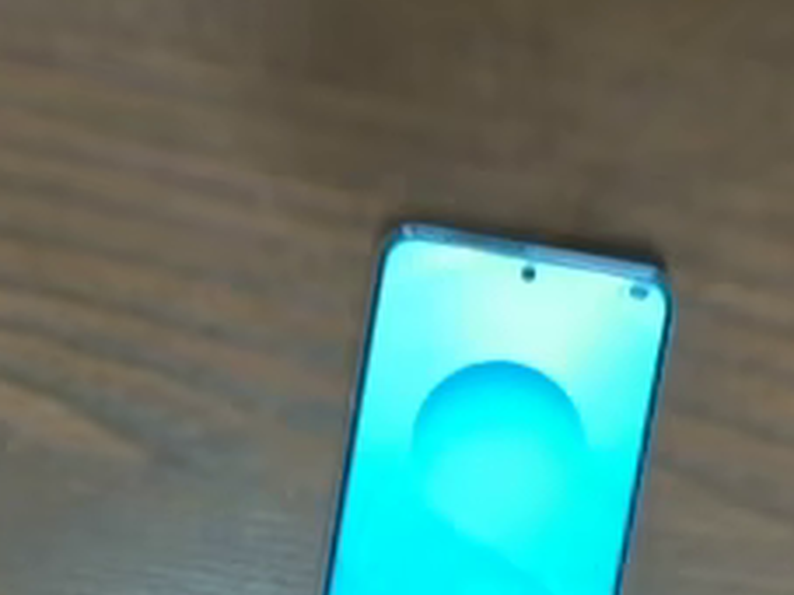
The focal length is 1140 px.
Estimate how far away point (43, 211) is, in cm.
26.3
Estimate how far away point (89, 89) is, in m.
0.261
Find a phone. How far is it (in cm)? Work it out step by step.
Position in the image: (519, 327)
Edges: (337, 525), (619, 577)
Span in pixels = √((619 - 337)² + (577 - 525)²) = 287 px
True span ≈ 6.8 cm
Distance = focal length × true span / span in pixels = 1140 × 6.8 / 287 = 27.0 cm
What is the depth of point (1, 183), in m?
0.262
